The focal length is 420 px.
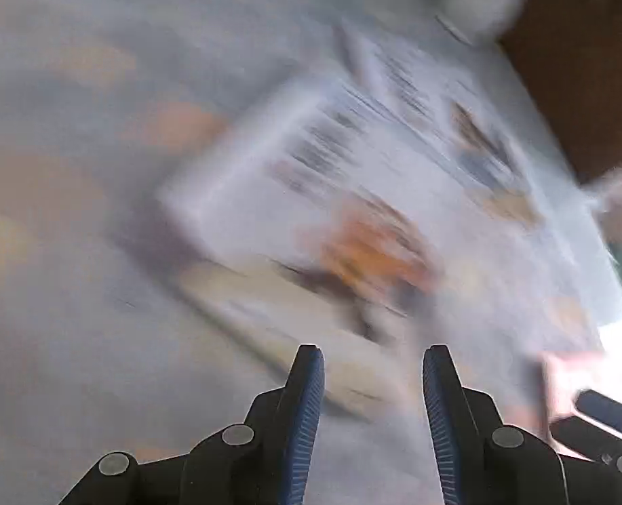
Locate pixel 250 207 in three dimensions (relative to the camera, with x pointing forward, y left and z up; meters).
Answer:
(0.239, 0.035, 0.026)

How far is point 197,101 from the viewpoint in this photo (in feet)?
0.841

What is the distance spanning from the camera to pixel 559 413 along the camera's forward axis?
27.4 cm

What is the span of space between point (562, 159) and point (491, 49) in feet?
0.658

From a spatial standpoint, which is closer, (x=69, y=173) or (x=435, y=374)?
(x=435, y=374)

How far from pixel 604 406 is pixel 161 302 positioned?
28.0 centimetres

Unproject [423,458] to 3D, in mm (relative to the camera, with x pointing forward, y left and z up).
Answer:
(224, -64, -124)

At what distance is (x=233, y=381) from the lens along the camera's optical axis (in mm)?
200

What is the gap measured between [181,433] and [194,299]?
0.221 ft

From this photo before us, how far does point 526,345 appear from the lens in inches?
11.79

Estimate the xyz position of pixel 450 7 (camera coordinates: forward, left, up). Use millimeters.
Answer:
(483, -181, 340)

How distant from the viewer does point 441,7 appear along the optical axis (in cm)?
49.4

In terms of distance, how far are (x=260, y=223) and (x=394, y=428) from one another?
0.141 m

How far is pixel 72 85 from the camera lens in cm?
22.0

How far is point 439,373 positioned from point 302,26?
0.337 metres

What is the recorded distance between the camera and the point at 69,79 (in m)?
0.221

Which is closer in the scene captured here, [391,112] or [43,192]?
[43,192]

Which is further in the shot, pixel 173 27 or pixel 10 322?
pixel 173 27

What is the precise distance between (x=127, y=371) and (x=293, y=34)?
292mm

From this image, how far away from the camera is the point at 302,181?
26.1 cm

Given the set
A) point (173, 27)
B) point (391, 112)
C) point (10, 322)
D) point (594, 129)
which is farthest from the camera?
point (594, 129)

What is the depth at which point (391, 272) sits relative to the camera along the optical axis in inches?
10.41

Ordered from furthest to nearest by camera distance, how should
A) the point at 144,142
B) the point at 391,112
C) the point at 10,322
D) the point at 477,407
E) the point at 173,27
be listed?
the point at 391,112
the point at 173,27
the point at 144,142
the point at 10,322
the point at 477,407
